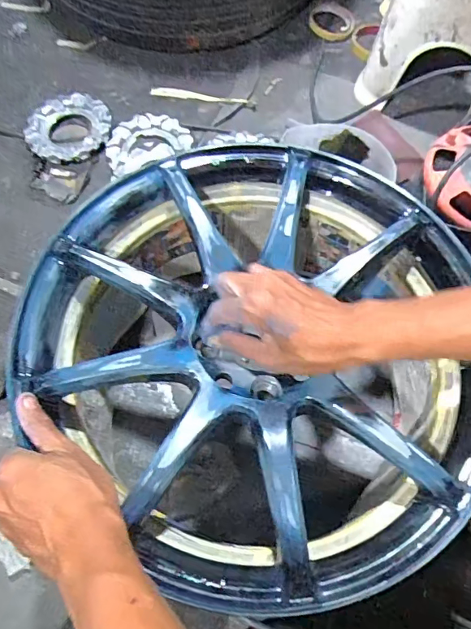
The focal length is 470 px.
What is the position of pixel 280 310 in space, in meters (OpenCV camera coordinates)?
(0.036, -0.004, 0.369)

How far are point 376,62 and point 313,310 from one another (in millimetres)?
546

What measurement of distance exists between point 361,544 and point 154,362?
0.731ft

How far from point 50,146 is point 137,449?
0.484 meters

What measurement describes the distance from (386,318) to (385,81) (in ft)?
1.770

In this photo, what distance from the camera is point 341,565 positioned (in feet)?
1.165

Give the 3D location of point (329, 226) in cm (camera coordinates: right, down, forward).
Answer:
(10.9, -10.3, 54.3)

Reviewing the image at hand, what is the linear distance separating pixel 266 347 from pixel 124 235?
212mm

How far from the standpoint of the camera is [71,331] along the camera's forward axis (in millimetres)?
454

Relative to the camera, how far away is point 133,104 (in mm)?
783

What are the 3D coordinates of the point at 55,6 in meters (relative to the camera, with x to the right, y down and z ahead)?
(-0.328, -0.561, 0.849)

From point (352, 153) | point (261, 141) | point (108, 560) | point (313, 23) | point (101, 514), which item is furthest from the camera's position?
point (313, 23)

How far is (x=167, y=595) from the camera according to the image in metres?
0.318

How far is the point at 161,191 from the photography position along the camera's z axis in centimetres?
50.0

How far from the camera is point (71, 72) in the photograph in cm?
78.8

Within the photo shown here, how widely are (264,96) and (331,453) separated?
0.577 metres

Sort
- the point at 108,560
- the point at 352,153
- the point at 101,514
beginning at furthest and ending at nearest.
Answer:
the point at 352,153 → the point at 101,514 → the point at 108,560

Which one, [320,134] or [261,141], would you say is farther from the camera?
[261,141]

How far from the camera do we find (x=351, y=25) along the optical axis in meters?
0.836

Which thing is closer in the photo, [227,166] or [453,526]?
[453,526]

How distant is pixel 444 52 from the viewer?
0.675 metres

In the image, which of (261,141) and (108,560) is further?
(261,141)

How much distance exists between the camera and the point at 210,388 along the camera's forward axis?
0.405 meters
